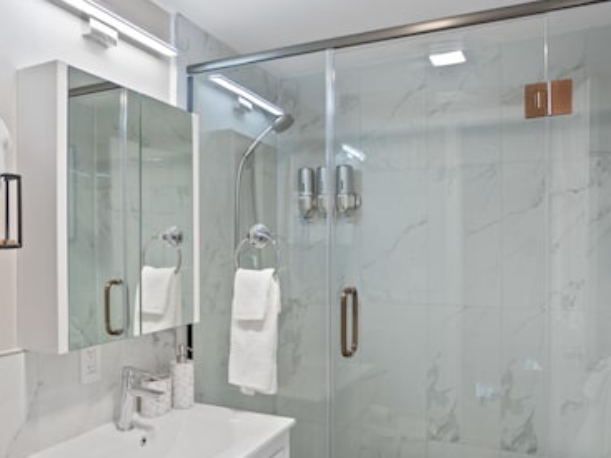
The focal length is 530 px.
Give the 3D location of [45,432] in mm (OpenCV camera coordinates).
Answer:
(-792, 620, 1529)

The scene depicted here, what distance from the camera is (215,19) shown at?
232 cm

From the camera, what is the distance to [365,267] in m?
2.08

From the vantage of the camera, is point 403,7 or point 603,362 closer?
point 603,362

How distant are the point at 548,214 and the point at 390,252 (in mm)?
545

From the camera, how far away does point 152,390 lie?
181cm

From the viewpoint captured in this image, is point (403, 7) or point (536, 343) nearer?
point (536, 343)

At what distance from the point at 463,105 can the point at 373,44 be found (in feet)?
1.31

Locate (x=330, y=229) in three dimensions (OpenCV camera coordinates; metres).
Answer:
(0.09, 0.00, 2.09)

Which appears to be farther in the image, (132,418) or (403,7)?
(403,7)

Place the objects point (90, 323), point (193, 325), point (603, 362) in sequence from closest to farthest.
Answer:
point (90, 323) < point (603, 362) < point (193, 325)

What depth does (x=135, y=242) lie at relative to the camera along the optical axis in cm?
178

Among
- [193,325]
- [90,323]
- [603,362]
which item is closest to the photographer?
[90,323]

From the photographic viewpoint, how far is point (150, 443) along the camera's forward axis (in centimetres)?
175

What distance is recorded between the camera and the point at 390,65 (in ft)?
6.71

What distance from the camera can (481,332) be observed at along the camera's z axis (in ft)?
6.61

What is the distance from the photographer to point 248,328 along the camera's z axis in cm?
208

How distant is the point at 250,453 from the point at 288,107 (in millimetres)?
1294

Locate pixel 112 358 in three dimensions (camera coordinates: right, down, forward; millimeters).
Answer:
(-688, 463, 1820)

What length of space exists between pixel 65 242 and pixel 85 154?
281 millimetres

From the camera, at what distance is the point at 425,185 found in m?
2.05

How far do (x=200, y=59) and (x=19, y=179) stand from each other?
1336 millimetres
